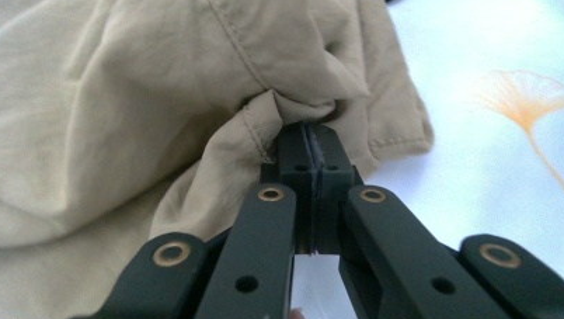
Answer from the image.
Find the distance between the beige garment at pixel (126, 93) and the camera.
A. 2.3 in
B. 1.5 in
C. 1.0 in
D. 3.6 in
D

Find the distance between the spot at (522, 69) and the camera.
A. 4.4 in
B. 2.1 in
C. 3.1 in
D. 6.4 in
D

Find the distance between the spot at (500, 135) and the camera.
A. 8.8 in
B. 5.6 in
B

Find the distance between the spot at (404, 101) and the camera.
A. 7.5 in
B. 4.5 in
B

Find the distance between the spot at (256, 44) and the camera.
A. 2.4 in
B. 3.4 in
B

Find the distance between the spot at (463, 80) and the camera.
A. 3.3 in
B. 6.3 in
B

